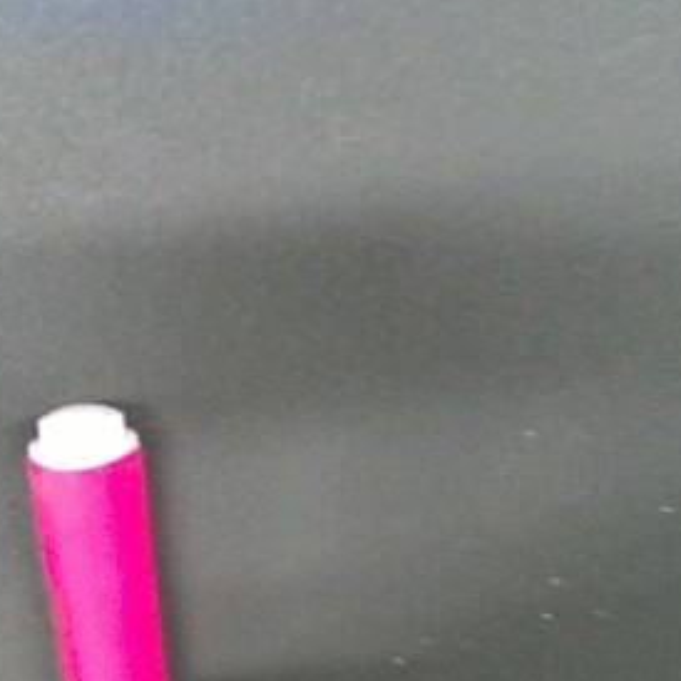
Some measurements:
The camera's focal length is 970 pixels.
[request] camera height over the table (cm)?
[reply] Roughly 13.6 cm.
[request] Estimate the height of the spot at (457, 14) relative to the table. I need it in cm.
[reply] Roughly 0.0 cm.
